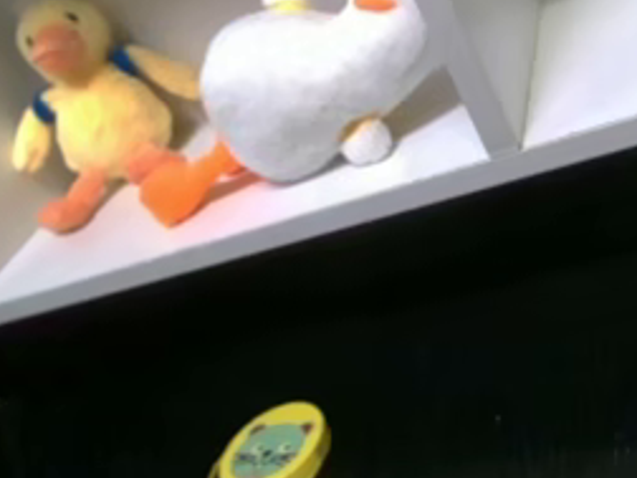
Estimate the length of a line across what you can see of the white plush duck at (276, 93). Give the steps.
Real size ≈ 7.4 cm
Edges: (243, 17), (311, 173)
Size in the image = sqrt((311 - 243)^2 + (173 - 17)^2) = 170 px
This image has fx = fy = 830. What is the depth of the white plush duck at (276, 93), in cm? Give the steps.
Depth = focal length * real size / size in the image = 830 * 7.4 / 170 = 36.1 cm
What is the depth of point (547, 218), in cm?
42.5
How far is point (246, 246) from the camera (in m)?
0.362
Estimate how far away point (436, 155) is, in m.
0.336
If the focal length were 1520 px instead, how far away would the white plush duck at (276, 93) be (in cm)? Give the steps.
Depth = focal length * real size / size in the image = 1520 * 7.4 / 170 = 66.2 cm
